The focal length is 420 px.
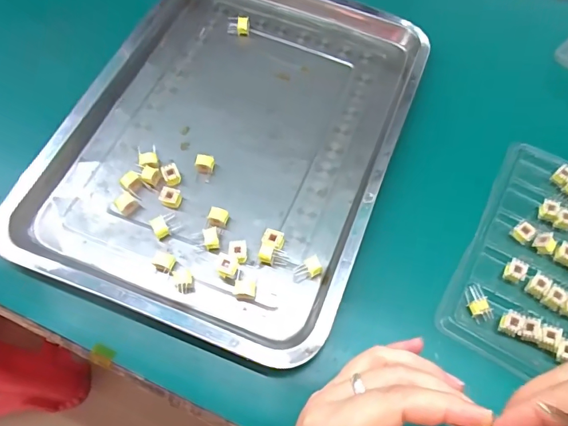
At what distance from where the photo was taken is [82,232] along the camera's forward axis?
1.233ft

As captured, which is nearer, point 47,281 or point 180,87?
point 47,281

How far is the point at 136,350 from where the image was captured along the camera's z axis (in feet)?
1.072

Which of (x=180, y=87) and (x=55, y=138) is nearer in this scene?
(x=55, y=138)

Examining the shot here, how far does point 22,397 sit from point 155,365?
729 mm

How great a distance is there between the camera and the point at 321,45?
0.470m

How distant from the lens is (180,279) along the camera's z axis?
0.346 meters

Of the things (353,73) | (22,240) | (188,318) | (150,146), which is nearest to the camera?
(188,318)

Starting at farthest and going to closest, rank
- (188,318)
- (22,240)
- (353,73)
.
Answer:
(353,73), (22,240), (188,318)

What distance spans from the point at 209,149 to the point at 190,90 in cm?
7.5

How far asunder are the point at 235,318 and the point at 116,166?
0.184 metres

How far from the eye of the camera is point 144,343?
32.6cm

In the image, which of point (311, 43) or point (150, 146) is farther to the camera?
point (311, 43)

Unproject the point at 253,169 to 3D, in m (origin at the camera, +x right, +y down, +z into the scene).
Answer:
(-0.028, -0.041, 0.407)

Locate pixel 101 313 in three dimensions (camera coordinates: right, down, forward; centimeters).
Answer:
(-14.0, 7.7, 33.3)

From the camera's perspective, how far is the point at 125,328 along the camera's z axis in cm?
32.8

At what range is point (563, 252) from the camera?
1.136 ft

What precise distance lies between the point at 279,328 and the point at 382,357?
0.366 ft

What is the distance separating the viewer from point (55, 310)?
0.339m

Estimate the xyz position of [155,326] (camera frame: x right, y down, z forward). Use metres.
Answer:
(-0.097, 0.086, 0.326)

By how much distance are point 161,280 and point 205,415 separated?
0.368 feet

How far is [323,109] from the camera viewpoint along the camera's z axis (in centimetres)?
43.3

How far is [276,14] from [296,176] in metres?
0.207
